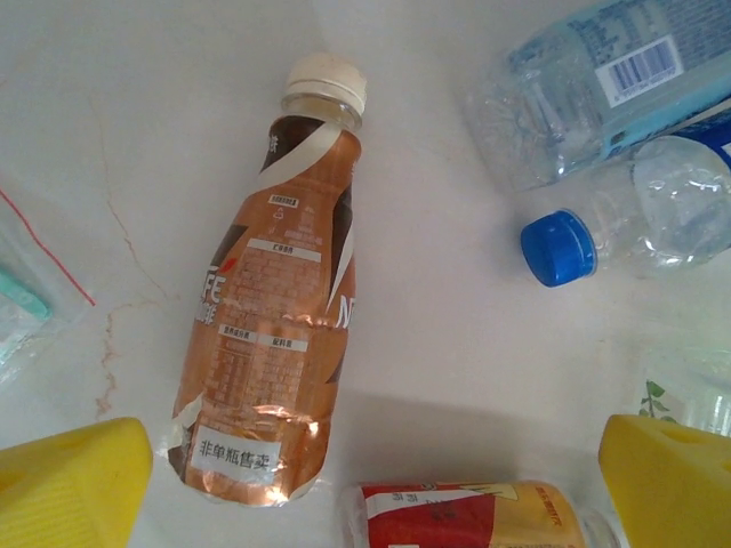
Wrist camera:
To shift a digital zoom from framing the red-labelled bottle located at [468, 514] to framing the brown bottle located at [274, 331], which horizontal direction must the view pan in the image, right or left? left
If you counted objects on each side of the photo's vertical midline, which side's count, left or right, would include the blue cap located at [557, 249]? right
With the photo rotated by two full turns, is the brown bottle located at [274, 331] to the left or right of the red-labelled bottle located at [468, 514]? left
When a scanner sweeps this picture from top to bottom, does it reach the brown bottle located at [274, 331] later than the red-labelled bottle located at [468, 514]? no
